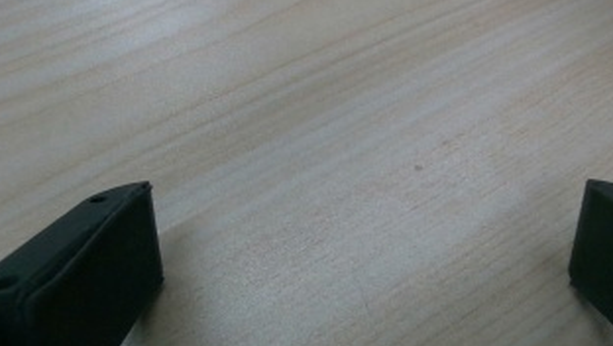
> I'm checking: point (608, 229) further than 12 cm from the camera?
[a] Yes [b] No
[b] No
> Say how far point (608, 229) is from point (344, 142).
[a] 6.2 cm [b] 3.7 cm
[a] 6.2 cm
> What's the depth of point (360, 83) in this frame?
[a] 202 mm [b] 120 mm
[b] 120 mm
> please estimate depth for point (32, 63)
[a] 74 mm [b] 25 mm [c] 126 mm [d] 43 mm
[c] 126 mm
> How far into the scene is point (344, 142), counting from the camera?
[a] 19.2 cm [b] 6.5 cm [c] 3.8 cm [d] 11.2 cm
[d] 11.2 cm
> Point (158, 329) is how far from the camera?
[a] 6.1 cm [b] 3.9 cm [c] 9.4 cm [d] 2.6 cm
[c] 9.4 cm
